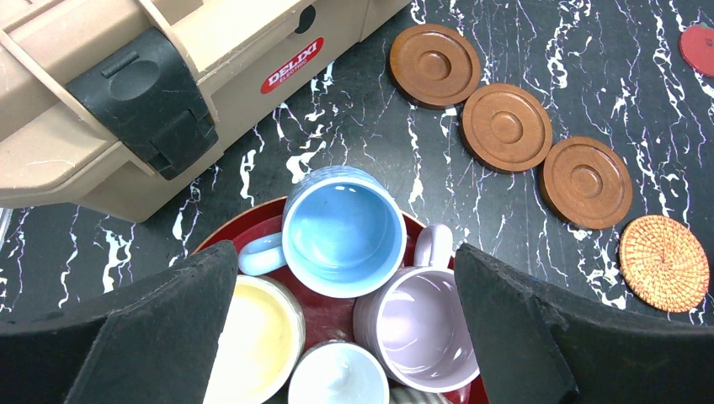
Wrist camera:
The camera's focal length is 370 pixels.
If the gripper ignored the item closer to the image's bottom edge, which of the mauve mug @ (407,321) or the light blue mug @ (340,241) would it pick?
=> the light blue mug
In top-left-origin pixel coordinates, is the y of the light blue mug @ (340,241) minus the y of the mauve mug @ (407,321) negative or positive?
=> negative
